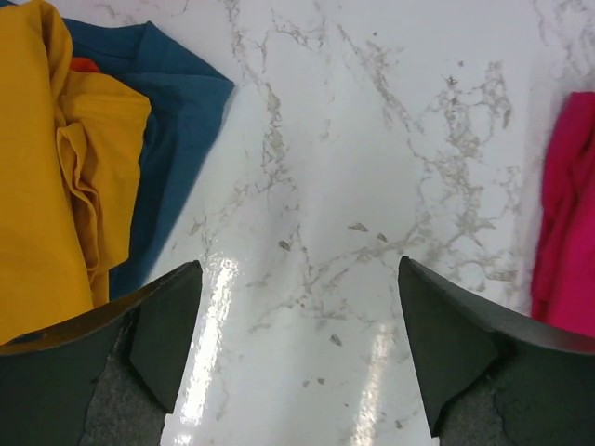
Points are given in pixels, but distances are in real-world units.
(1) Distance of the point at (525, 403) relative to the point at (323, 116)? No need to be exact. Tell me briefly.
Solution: About 27 cm apart.
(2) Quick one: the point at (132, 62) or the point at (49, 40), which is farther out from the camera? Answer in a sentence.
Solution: The point at (132, 62) is further.
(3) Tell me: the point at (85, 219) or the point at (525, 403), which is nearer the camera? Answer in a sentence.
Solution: That's the point at (525, 403).
